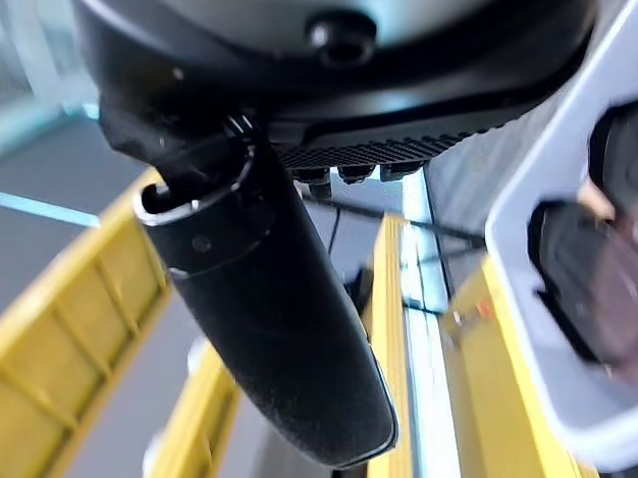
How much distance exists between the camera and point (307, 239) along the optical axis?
64mm

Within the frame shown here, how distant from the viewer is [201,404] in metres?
0.553

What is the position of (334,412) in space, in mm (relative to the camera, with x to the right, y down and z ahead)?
(4, 45, 79)

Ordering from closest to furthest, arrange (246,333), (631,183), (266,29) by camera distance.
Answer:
(266,29) < (246,333) < (631,183)

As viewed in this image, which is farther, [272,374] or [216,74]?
[272,374]

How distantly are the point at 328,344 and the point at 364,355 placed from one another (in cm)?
1.5

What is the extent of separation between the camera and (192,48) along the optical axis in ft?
0.143

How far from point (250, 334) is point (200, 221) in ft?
0.089

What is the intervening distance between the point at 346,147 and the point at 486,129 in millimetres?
29

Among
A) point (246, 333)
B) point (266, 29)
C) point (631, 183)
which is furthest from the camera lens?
point (631, 183)

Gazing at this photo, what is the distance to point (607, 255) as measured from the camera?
1.356 feet

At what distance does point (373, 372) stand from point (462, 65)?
0.238 ft

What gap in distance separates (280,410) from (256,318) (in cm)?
2.9

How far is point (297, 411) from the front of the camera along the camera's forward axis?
0.077m

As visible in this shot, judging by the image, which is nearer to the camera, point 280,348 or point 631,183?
point 280,348

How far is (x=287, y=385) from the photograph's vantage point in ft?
0.240

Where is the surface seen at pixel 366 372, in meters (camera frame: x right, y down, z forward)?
(0.012, 0.035, 0.080)

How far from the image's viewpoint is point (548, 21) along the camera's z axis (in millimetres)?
44

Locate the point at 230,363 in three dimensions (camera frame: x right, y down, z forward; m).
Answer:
(-0.021, 0.029, 0.071)

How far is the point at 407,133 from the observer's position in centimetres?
6.2

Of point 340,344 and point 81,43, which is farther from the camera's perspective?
point 340,344

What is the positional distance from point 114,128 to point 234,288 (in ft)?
0.115

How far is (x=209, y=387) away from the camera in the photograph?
0.574m
